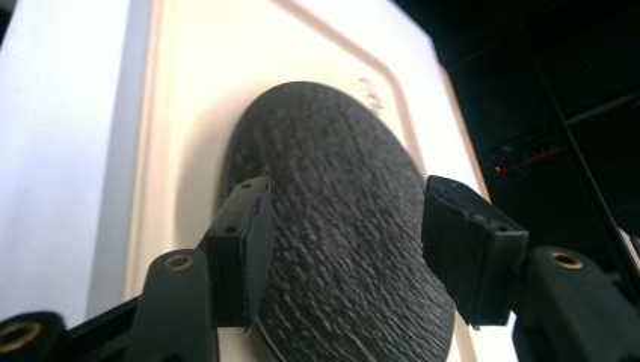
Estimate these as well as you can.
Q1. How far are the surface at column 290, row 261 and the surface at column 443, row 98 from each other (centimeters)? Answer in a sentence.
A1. In the real scene, the surface at column 290, row 261 and the surface at column 443, row 98 are separated by 43.1 centimetres, point to point.

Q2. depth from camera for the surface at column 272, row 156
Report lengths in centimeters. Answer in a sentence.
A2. Relative to the camera, the surface at column 272, row 156 sits at a depth of 19.3 centimetres.

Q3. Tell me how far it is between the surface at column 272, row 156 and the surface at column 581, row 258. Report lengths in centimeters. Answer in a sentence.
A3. The estimated distance from the surface at column 581, row 258 to the surface at column 272, row 156 is 15.5 centimetres.

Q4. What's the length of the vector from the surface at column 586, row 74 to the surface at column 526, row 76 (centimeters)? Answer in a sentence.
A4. The distance separating the surface at column 586, row 74 and the surface at column 526, row 76 is roughly 27.1 centimetres.

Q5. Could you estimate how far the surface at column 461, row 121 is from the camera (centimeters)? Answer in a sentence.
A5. Measured from the camera, the surface at column 461, row 121 is 53.6 centimetres away.

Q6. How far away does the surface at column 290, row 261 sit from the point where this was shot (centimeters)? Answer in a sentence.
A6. The distance from the camera to the surface at column 290, row 261 is 17.8 centimetres.

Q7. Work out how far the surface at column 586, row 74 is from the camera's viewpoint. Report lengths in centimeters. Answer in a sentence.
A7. The camera sees the surface at column 586, row 74 at a depth of 124.6 centimetres.

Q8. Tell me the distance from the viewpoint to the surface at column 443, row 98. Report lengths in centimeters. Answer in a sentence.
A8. The distance from the camera to the surface at column 443, row 98 is 51.4 centimetres.

